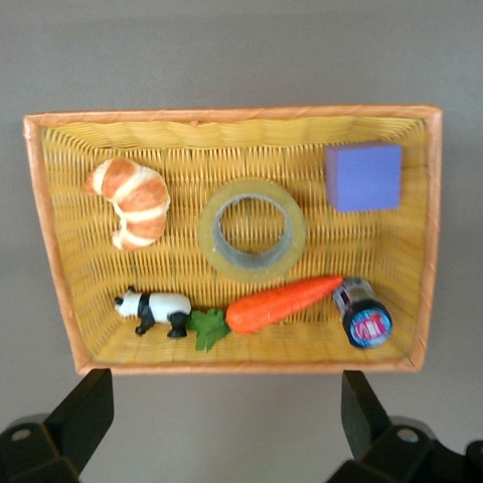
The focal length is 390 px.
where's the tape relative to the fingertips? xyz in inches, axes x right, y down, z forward 0.0, -1.6, 10.1
